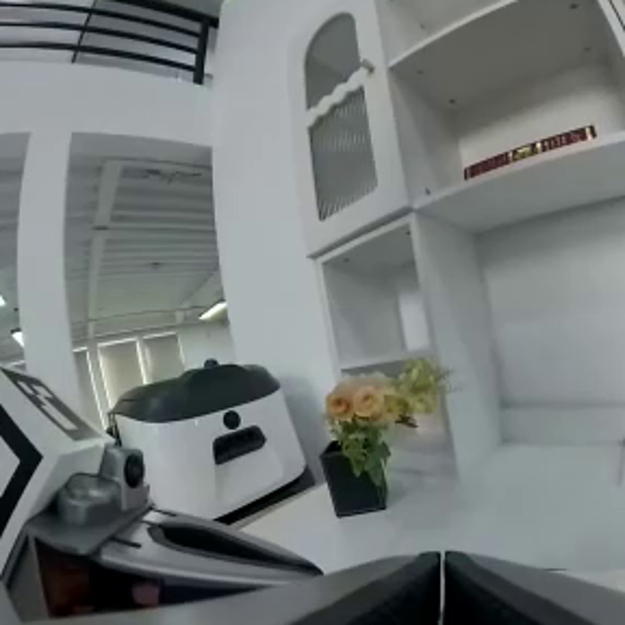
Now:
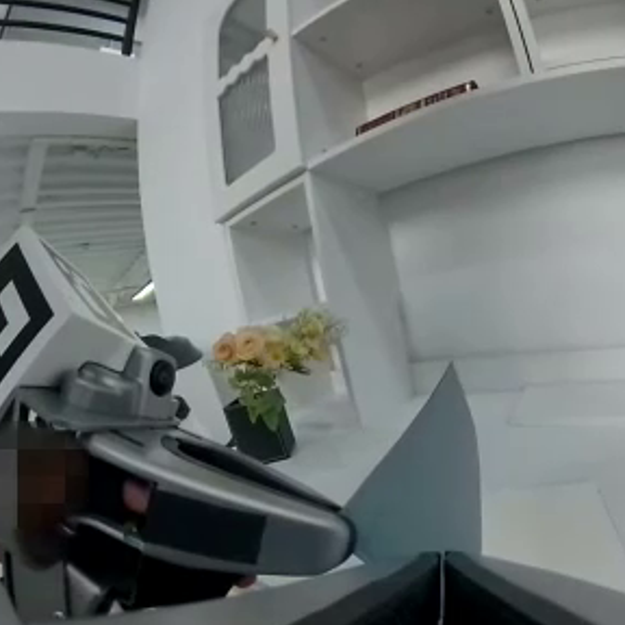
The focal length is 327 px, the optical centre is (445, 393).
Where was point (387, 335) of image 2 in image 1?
[482, 381]
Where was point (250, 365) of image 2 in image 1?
[363, 420]
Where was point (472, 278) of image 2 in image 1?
[571, 326]
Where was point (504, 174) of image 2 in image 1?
[607, 219]
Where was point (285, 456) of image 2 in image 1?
[378, 508]
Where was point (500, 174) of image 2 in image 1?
[603, 219]
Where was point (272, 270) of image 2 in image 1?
[365, 309]
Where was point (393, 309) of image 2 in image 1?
[488, 353]
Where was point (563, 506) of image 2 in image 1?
out of view
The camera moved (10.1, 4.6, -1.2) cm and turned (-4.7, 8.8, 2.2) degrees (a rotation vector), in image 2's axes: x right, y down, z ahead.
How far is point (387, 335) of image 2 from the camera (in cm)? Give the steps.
Match in image 1: (482, 381)
Lens distortion: small
Corrected for the turn = (482, 381) rotated by (4.7, -8.8, -2.2) degrees = (431, 354)
Shift in x = 431 - 387 = 44 px
Pixels from centre = 431 - 445 = -14 px
Depth = (focal length × move right - pixels from centre × move ahead) / shift = (327 × 10.1 - (-14) × (-1.2)) / 44 = (3302.7 - 16.8) / 44 = 3285.9 / 44 = 74.7 cm
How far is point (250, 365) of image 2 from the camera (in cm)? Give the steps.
Match in image 1: (363, 420)
Lens distortion: too large to triangulate
Depth ≈ 42.2 cm
